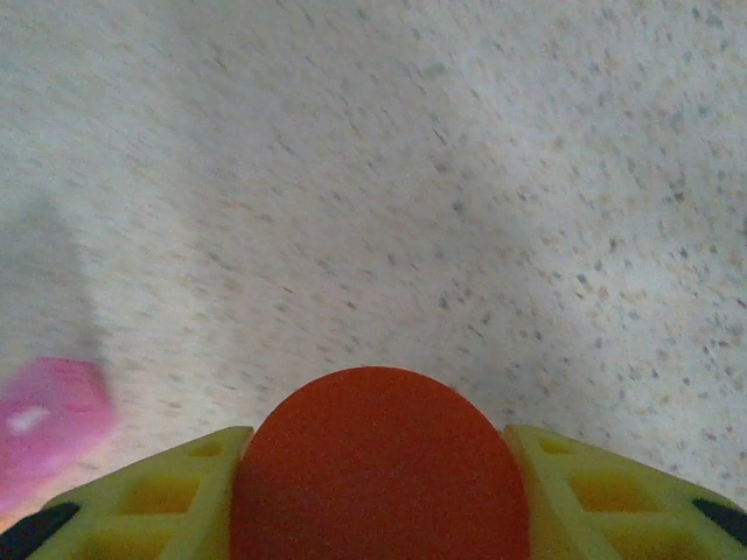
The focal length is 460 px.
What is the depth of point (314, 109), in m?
0.20
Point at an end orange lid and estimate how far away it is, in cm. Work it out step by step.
Position in the image: (375, 463)
Opposite edges: (241, 463), (515, 463)
Size in the image = 515 − 241 = 274 px
Physical size ≈ 4.7 cm
Distance from the camera = focal length × physical size ÷ size in the image = 460 × 4.7 ÷ 274 = 7.9 cm
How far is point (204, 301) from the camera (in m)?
0.19
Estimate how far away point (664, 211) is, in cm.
15.5
